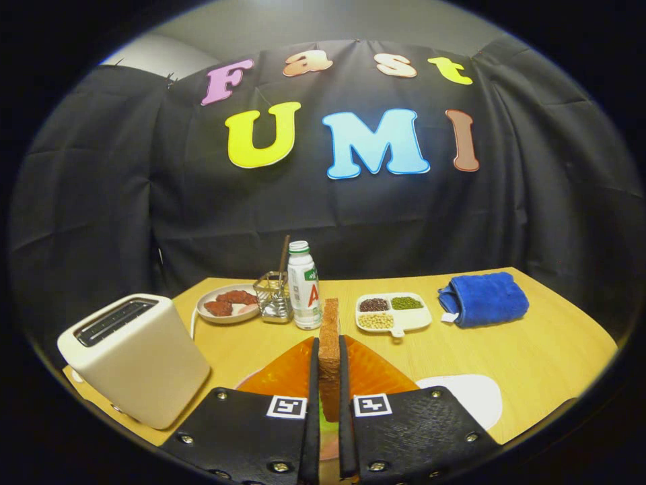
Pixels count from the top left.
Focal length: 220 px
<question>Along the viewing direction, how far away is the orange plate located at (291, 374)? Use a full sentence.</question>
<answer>The range from the camera to the orange plate located at (291, 374) is 9.1 cm.</answer>
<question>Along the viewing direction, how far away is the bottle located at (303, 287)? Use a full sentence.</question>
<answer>The range from the camera to the bottle located at (303, 287) is 41.9 cm.</answer>
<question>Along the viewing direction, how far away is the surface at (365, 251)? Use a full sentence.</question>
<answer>The range from the camera to the surface at (365, 251) is 77.6 cm.</answer>
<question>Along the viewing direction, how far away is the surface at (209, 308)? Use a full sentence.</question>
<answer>The range from the camera to the surface at (209, 308) is 51.3 cm.</answer>
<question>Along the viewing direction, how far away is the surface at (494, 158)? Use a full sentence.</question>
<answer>The range from the camera to the surface at (494, 158) is 64.0 cm.</answer>
